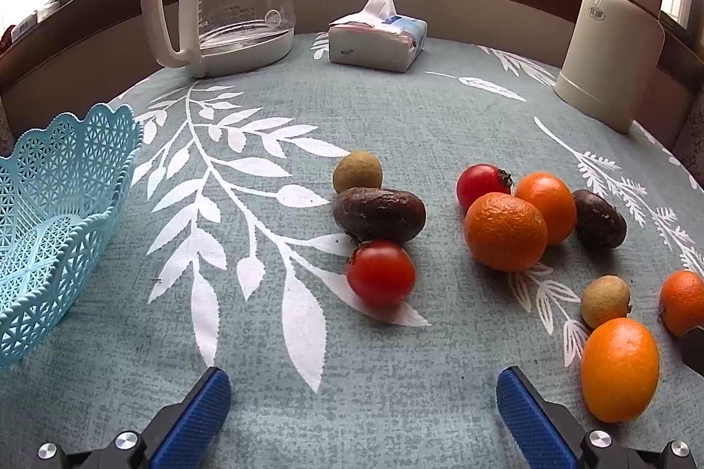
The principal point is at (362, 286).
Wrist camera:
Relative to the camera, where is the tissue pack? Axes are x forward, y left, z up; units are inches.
(11.1, -0.6, 10.1)

